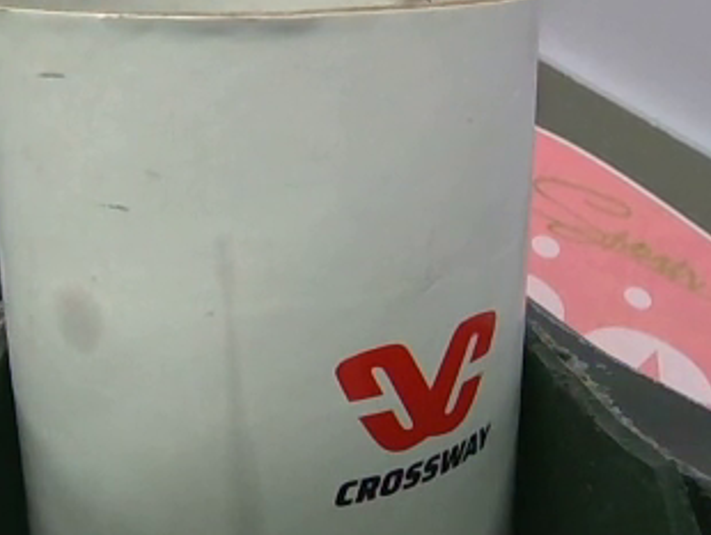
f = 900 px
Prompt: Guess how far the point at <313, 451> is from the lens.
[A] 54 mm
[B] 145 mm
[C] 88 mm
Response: [C] 88 mm

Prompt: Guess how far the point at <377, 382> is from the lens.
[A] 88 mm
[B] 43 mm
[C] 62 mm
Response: [A] 88 mm

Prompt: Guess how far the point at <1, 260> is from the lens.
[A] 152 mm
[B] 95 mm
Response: [B] 95 mm

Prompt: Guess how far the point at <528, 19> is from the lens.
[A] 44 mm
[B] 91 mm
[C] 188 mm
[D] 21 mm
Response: [B] 91 mm

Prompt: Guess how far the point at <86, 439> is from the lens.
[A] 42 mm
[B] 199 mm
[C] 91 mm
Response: [C] 91 mm

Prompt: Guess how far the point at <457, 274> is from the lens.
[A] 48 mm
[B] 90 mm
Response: [B] 90 mm

